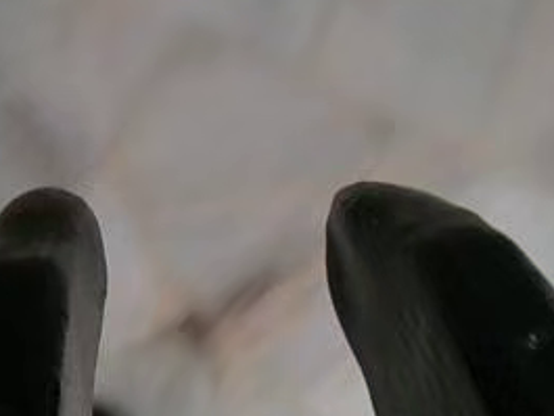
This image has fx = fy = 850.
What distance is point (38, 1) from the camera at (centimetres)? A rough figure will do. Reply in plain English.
Point (38, 1) is at a depth of 73 cm.

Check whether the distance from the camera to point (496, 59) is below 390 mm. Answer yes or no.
No

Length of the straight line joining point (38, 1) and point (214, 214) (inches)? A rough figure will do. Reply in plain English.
The 3D distance between point (38, 1) and point (214, 214) comes to 10 in.

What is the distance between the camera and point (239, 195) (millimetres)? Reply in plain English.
The estimated depth of point (239, 195) from the camera is 693 mm.

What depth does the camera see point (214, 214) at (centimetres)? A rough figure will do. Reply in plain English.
The range from the camera to point (214, 214) is 69 cm.

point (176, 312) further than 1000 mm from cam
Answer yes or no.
No

